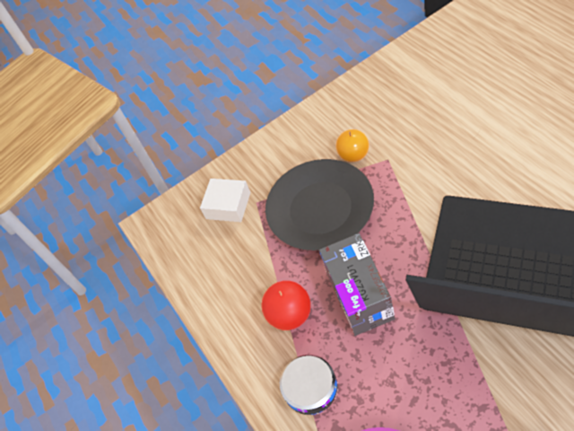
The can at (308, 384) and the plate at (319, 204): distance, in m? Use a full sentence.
The 3D distance between the can at (308, 384) and the plate at (319, 204) comes to 0.35m.
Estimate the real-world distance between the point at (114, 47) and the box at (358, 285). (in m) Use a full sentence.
The straight-line distance between the point at (114, 47) and the box at (358, 285) is 1.91m.
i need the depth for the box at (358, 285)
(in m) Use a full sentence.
The z-distance from the camera to the box at (358, 285) is 1.02m.
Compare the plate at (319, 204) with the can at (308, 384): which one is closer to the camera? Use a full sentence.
Weighing the plate at (319, 204) against the can at (308, 384) for camera distance, the nearer is the can.
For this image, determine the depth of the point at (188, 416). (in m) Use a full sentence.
The z-distance from the camera to the point at (188, 416) is 1.70m.
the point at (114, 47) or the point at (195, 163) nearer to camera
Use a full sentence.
For the point at (114, 47) versus the point at (195, 163), closer to the camera is the point at (195, 163).
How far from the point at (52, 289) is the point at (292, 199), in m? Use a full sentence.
The distance from the point at (292, 199) to the point at (52, 289) is 1.09m.
